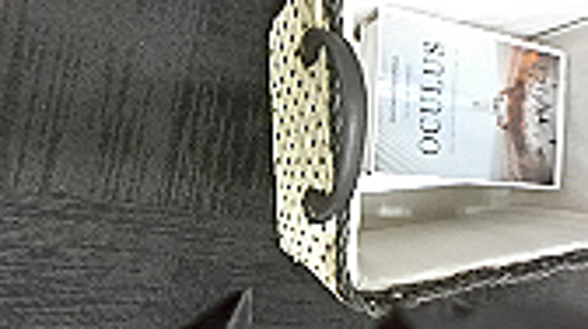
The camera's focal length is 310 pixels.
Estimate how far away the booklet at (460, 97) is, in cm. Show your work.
Physical span: about 16.8 cm
Endpoints: (453, 177), (467, 27)
Span in the image = sqrt((467 - 453)^2 + (177 - 27)^2) = 151 px
Distance = focal length * physical span / span in the image = 310 * 16.8 / 151 = 34.5 cm
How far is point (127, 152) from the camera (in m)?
0.335
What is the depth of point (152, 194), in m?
0.344
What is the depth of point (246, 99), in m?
0.375
